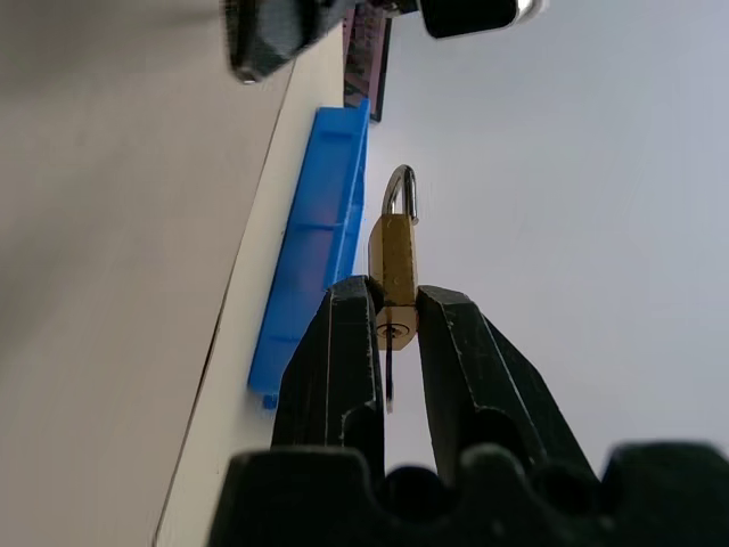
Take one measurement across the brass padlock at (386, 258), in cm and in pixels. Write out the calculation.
Actual span ≈ 1.1 cm
Endpoints: (369, 258), (415, 258)
Span in the image = 415 - 369 = 46 px
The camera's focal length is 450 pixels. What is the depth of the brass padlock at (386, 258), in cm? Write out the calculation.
Distance = focal length · actual span / span in the image = 450 · 1.1 / 46 = 10.8 cm
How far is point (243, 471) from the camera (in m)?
0.056
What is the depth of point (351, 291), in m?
0.094
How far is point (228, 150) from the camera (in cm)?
26.6
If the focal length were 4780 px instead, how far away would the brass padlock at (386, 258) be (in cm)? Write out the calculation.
Distance = focal length · actual span / span in the image = 4780 · 1.1 / 46 = 114.3 cm
